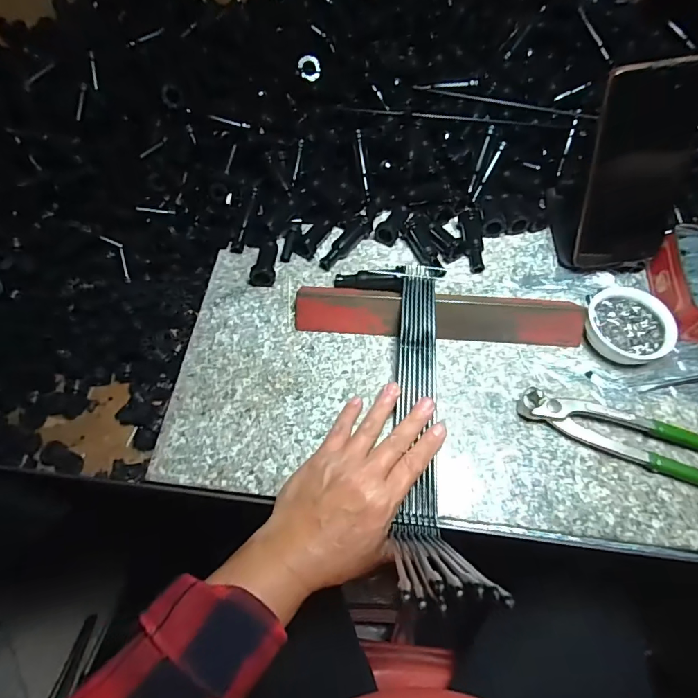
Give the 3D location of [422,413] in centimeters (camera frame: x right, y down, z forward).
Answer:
(5.8, 5.1, 35.1)

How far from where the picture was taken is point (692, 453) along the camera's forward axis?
36.3cm

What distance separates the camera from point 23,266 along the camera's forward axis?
407 millimetres

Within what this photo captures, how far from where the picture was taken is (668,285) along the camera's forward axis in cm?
41.2

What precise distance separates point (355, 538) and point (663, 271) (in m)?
0.38

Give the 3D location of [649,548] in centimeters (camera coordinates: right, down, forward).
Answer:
(22.5, 14.9, 33.3)

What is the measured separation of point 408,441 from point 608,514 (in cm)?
16.3

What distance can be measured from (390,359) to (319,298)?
0.09m

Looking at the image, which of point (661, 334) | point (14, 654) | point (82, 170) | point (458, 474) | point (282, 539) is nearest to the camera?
point (282, 539)

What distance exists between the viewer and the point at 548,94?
1.552 ft

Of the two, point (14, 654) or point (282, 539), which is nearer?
point (282, 539)

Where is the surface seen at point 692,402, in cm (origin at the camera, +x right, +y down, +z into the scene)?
(29.8, 4.7, 38.5)

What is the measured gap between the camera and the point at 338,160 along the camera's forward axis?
1.580 feet

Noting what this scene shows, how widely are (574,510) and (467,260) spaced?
0.814 feet

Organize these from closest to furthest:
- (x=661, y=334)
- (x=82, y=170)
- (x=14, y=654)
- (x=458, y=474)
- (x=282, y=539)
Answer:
1. (x=282, y=539)
2. (x=458, y=474)
3. (x=661, y=334)
4. (x=82, y=170)
5. (x=14, y=654)

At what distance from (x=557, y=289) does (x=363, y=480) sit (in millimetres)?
279

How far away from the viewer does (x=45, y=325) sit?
413 millimetres

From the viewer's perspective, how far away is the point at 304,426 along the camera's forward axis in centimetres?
37.2

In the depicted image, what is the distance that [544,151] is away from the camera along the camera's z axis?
492 millimetres

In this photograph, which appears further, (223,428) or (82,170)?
(82,170)

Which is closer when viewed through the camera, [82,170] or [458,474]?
[458,474]

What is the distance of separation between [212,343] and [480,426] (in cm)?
24.8

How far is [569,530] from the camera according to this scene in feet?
1.10
